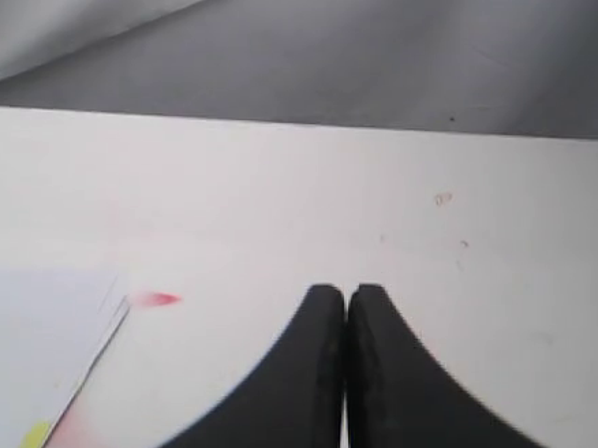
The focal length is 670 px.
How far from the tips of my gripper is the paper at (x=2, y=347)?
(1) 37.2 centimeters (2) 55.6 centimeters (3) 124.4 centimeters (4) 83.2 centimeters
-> (1) 37.2 centimeters
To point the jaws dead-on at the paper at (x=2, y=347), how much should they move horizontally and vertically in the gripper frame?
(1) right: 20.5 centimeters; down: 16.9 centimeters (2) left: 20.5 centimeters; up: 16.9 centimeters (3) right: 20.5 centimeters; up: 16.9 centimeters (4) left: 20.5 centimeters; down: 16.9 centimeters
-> (4) left: 20.5 centimeters; down: 16.9 centimeters
